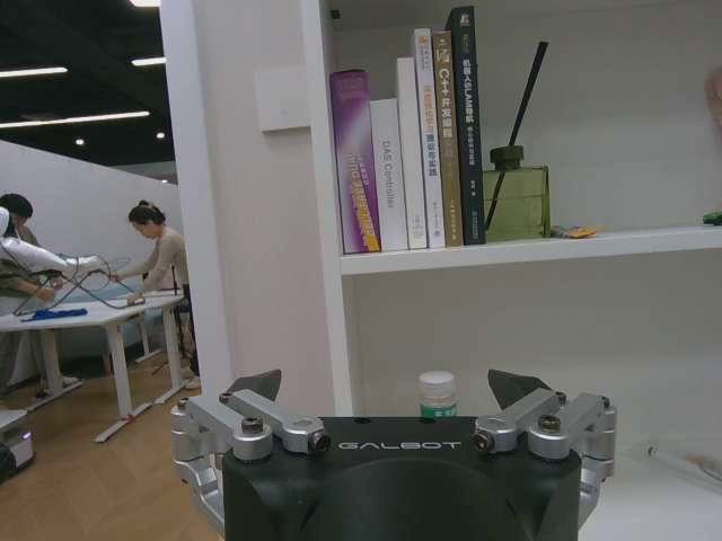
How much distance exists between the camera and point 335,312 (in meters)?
0.46

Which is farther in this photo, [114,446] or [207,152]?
[114,446]

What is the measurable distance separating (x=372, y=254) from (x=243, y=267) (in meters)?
0.29

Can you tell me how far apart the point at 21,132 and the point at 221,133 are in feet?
21.11

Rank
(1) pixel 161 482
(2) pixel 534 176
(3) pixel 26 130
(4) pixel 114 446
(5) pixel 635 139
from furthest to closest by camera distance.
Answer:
(3) pixel 26 130, (4) pixel 114 446, (1) pixel 161 482, (5) pixel 635 139, (2) pixel 534 176

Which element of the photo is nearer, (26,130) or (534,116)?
(534,116)

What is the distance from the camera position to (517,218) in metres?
0.55

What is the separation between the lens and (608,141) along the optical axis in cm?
66.3

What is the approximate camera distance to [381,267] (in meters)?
0.45

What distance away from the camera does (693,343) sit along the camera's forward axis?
689 millimetres

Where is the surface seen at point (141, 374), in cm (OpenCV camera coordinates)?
(-189.5, 84.7, 380.1)

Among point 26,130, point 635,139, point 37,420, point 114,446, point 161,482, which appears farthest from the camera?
point 26,130

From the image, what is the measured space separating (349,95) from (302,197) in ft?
0.73

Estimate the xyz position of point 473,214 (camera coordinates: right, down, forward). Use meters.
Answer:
(0.124, -0.069, 0.495)

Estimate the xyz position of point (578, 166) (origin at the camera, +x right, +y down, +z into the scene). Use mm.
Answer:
(327, -167, 668)

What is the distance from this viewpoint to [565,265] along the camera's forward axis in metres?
0.68

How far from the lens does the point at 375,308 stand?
2.288 ft

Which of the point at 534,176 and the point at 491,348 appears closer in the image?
the point at 534,176

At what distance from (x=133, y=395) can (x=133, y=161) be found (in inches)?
143.10

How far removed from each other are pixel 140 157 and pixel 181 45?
19.201 feet

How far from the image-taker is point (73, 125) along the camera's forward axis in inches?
218.41

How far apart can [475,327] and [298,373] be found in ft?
0.95

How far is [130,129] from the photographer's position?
18.722 feet
